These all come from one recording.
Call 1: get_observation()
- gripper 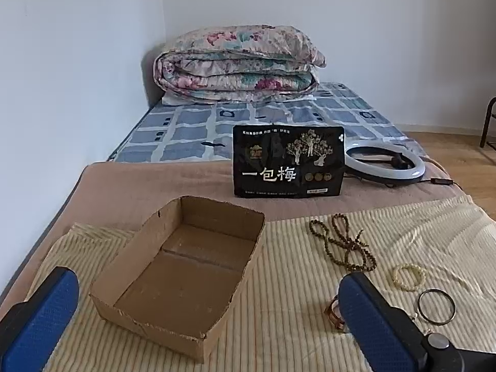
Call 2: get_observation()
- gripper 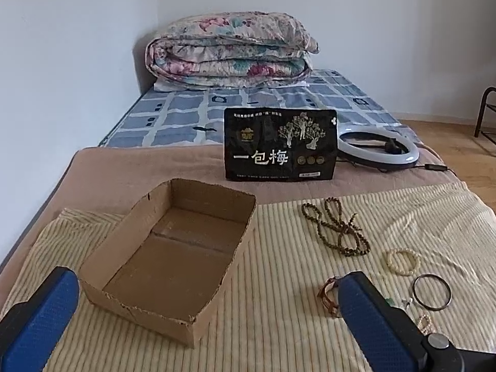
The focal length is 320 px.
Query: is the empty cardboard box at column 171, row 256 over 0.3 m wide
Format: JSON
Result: {"estimate": false}
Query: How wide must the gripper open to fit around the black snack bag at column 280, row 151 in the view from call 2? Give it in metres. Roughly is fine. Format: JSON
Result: {"estimate_m": 0.15}
